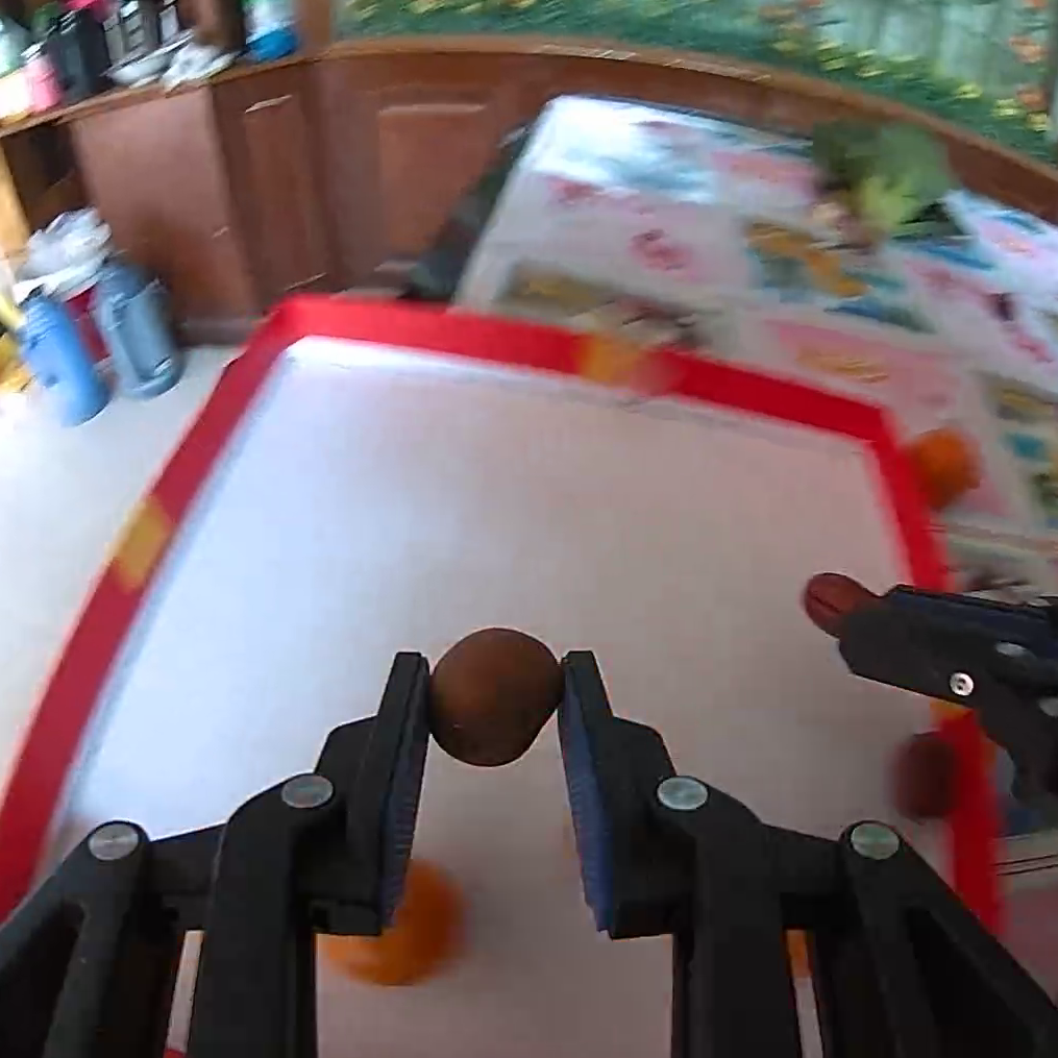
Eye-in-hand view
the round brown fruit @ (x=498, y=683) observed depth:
11 cm
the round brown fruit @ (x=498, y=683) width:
2 cm
